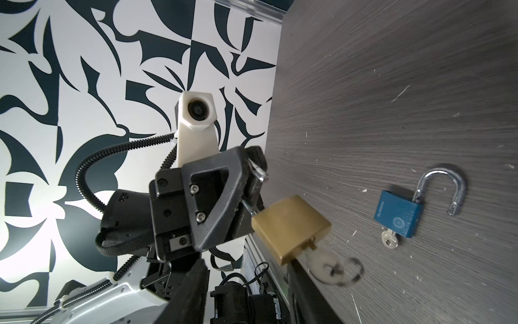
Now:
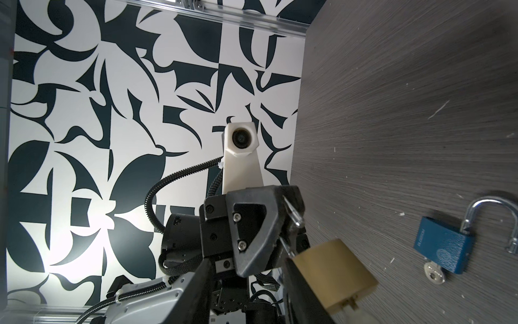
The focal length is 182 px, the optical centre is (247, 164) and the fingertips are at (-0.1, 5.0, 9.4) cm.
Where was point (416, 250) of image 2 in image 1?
[376, 220]
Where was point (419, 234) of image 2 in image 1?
[379, 206]
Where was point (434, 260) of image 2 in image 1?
[390, 227]
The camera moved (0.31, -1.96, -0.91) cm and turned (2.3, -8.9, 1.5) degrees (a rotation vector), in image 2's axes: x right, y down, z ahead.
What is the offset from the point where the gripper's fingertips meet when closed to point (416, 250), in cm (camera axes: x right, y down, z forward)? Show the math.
Match in image 1: (376, 220)
Lens distortion: small, but non-square pixels can throw off triangulation
Depth ~ 18.9 cm
Right of the camera ~ 17.7 cm
Down from the camera ~ 8.4 cm
Offset = (right, down, depth) - fingertips = (17.7, 8.4, 18.9) - (-0.1, 5.0, 9.4) = (17.8, 3.4, 9.5) cm
Between the fingers? no
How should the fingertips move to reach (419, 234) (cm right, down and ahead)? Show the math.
Match in image 1: (379, 206)
Lens distortion: small, but non-square pixels can throw off triangulation
Depth ~ 18.9 cm
Right of the camera ~ 18.1 cm
Down from the camera ~ 6.8 cm
Offset = (right, down, depth) - fingertips = (18.1, 6.8, 18.9) - (-0.1, 5.0, 9.4) = (18.2, 1.8, 9.5) cm
Between the fingers? no
